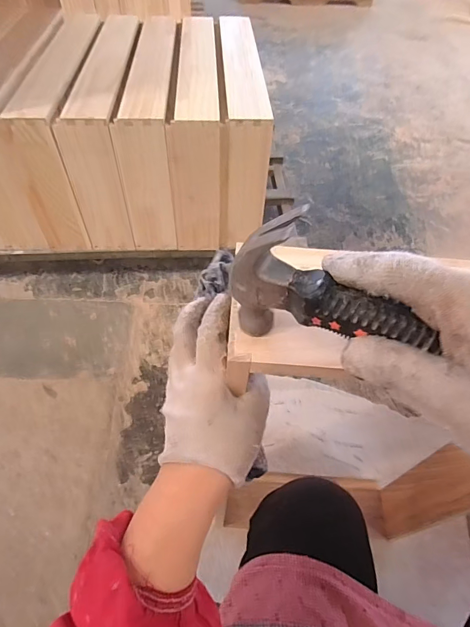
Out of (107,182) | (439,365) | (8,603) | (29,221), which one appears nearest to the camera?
(439,365)

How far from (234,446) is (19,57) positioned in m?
1.134

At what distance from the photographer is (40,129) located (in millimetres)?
832

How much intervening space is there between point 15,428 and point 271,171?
1.200 m

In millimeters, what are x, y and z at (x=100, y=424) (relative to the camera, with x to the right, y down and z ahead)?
(-329, 272, 942)

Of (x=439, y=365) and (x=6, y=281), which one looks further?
(x=6, y=281)

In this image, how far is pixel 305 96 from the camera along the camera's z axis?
230.5 centimetres

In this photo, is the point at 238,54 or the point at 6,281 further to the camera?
the point at 6,281

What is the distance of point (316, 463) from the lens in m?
0.922

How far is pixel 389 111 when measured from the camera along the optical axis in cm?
232.1

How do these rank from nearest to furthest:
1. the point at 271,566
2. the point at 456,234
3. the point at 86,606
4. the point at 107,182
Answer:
the point at 86,606
the point at 271,566
the point at 107,182
the point at 456,234

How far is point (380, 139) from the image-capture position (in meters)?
2.046

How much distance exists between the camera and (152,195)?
0.967 m

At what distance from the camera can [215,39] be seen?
1.172 m

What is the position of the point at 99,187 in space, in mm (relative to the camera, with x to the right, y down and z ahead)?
(-333, -311, 951)

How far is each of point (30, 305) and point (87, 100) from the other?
0.608 metres

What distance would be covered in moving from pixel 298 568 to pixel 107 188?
88.1 centimetres

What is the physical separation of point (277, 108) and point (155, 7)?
3.033 feet

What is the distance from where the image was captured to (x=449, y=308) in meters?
0.163

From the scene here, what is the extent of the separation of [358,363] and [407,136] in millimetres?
2334

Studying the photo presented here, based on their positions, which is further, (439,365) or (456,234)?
(456,234)

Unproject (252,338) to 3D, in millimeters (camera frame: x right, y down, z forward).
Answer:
(12, 17, 265)

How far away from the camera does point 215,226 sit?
1.070 meters
